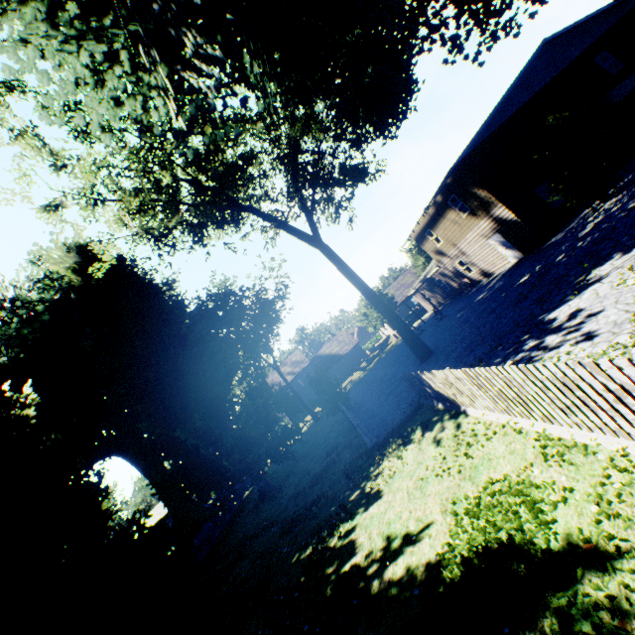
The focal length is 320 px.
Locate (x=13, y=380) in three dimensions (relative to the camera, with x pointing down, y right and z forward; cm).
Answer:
(453, -2188, 2284)

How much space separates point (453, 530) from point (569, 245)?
14078 mm

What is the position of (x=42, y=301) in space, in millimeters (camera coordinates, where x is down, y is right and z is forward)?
(-1329, -22357, 25781)

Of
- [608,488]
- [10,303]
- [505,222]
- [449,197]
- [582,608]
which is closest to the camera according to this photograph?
[582,608]

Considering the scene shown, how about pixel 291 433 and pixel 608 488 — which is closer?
pixel 608 488

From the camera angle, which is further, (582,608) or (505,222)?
(505,222)

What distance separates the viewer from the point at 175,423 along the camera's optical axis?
914 inches

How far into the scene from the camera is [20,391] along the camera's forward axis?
2355 centimetres

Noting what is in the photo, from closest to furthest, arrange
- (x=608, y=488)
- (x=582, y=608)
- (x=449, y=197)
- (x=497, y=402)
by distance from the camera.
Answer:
1. (x=582, y=608)
2. (x=608, y=488)
3. (x=497, y=402)
4. (x=449, y=197)

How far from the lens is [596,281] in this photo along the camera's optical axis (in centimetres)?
848

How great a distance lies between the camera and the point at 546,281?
12.0 meters

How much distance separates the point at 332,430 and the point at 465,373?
21265 mm

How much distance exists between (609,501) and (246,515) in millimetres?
25193

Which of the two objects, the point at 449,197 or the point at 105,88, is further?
the point at 449,197

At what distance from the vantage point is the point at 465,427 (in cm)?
745

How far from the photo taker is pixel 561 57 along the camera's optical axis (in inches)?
816

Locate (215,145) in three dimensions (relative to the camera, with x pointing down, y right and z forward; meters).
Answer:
(-7.33, -4.33, 13.52)

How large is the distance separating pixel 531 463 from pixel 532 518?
1003 mm

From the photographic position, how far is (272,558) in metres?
10.3

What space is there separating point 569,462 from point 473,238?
21500mm

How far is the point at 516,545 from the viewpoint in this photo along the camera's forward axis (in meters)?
3.87

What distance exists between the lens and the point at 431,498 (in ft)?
20.2

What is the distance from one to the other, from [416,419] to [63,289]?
26638mm
